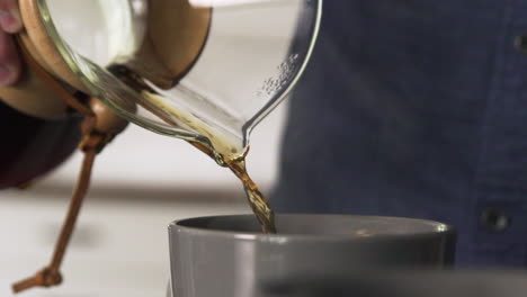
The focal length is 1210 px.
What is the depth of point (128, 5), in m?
0.421
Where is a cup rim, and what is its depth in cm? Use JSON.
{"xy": [292, 236], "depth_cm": 32.5}
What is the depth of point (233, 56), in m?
0.423
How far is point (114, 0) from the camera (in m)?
0.420
